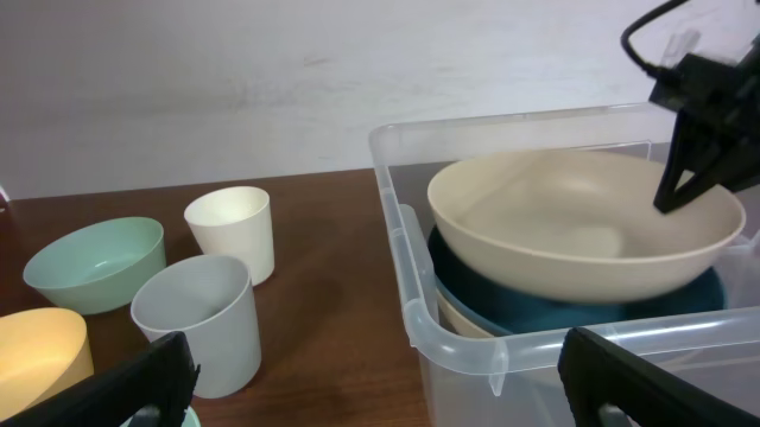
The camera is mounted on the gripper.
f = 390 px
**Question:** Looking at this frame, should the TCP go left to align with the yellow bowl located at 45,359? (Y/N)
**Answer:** Y.

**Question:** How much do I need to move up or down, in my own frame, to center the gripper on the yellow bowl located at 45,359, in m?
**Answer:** Down 0.168 m.

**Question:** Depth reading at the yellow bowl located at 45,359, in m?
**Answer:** 0.306 m.

